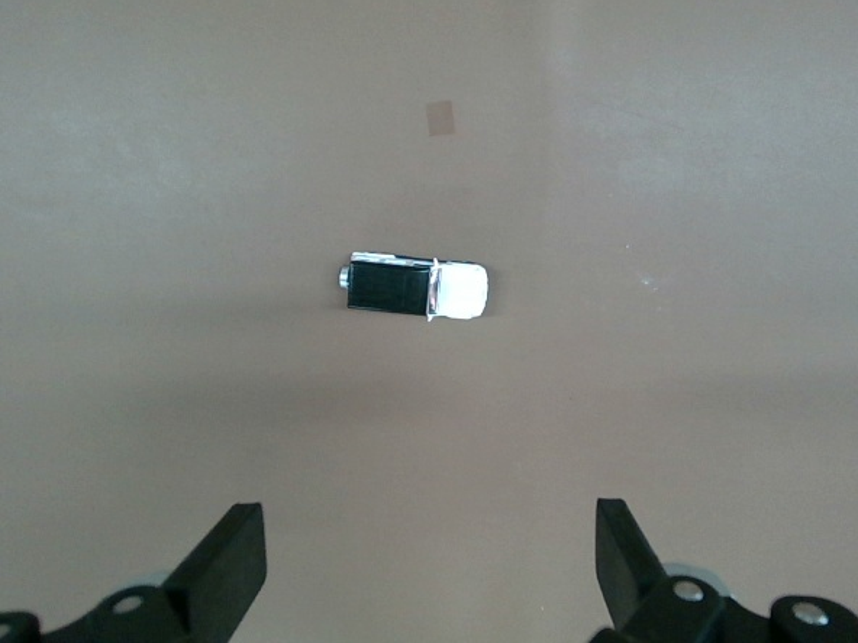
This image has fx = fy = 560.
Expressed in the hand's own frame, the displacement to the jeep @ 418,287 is 35 millimetres left, 45 millimetres up and 341 millimetres forward.
